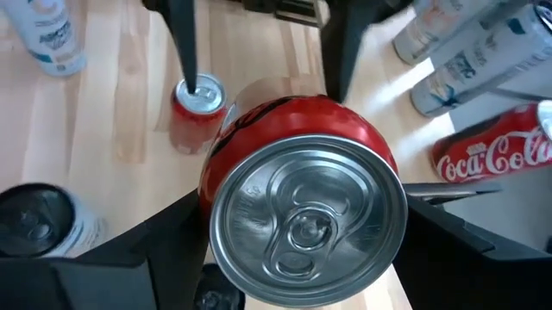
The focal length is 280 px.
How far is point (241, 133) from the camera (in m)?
0.082
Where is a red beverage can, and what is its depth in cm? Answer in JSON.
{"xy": [198, 114], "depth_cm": 30.0}
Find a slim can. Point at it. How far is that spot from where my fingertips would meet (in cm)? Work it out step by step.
Where the fingertips would meet: at (301, 200), depth ~ 10.9 cm
Slim can: at (39, 16), depth ~ 28.8 cm
Forward = object depth - fingertip depth = 28.8 - 10.9 = 17.9 cm
Right of the fingertips ~ -25.4 cm
Down from the fingertips ~ -15.9 cm
Distance = sqrt(forward**2 + right**2 + down**2) = sqrt(17.9**2 + (-25.4)**2 + (-15.9)**2) = 34.9 cm
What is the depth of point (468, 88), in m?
0.324
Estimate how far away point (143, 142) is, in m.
0.388
